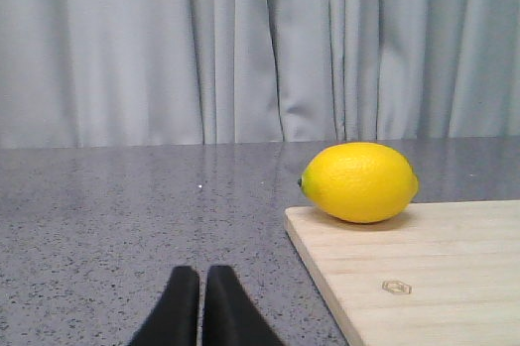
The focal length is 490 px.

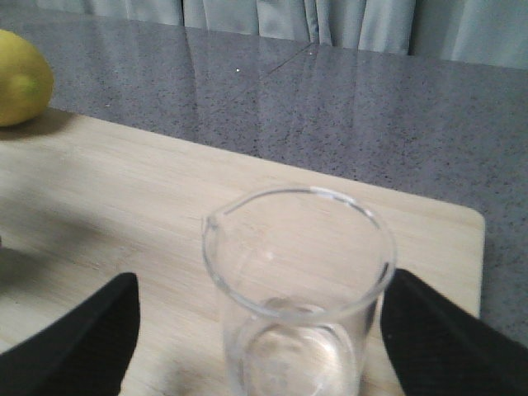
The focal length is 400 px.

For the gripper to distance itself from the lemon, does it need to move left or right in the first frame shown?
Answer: Left.
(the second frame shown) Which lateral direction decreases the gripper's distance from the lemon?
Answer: Left.
